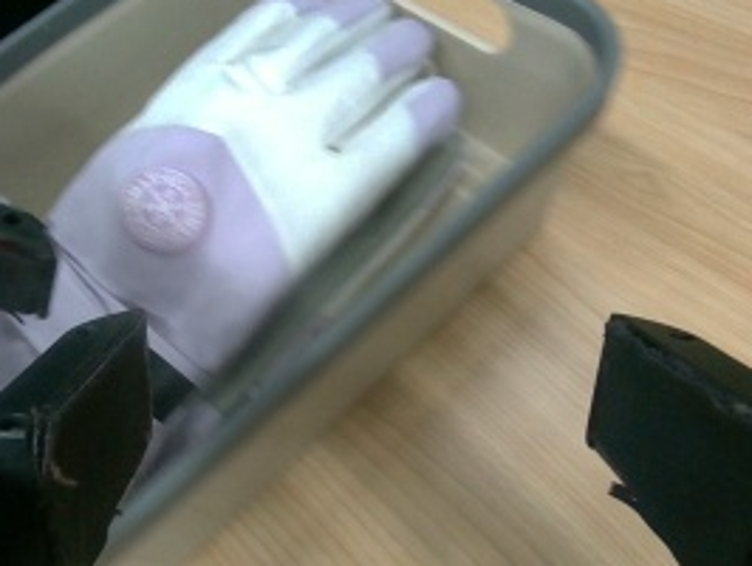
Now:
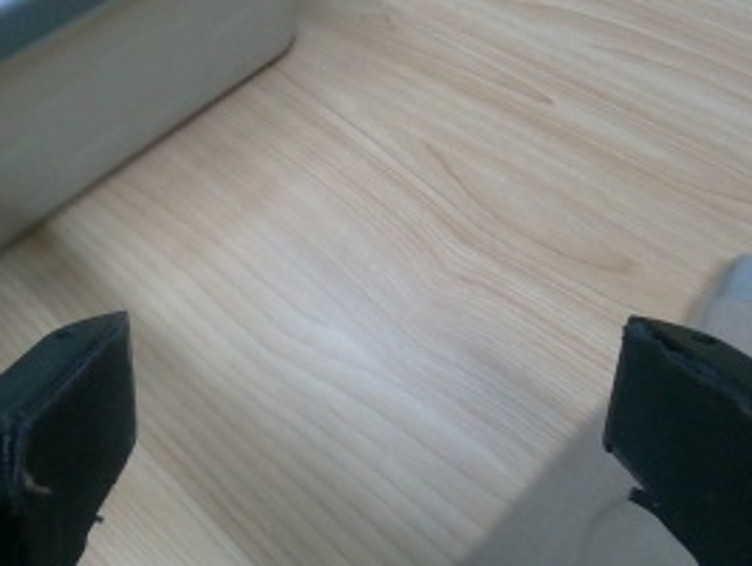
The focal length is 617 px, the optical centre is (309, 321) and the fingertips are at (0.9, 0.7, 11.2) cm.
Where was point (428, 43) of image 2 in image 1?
[708, 220]
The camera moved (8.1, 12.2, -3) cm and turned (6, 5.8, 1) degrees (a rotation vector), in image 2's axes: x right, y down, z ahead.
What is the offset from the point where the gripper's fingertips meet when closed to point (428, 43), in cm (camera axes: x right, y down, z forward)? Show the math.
Same point in image 1: (708, 220)
Lens distortion: small
With the camera's turn undone = (708, 220) rotated by (-6, -5.8, -1) degrees = (620, 283)
Parallax in y = 283 − 43 = 240 px
Pixels from centre = 283 − 321 = -38 px
Depth = (focal length × move down − pixels from centre × move ahead) / parallax = (617 × 12.2 − (-38) × (-3)) / 240 = (7527.4 − 114) / 240 = 7413.4 / 240 = 30.9 cm
Right of the camera = (x − centre x) × depth / focal length = (428 − 309) × 30.9 / 617 = 6.0 cm
Down from the camera = (y − centre y) × depth / focal length = (43 − 321) × 30.9 / 617 = -13.9 cm
Offset = (right, down, depth) − fingertips = (6.0, -13.9, 30.9) − (0.9, 0.7, 11.2) = (5.1, -14.6, 19.7) cm
Between the fingers? no
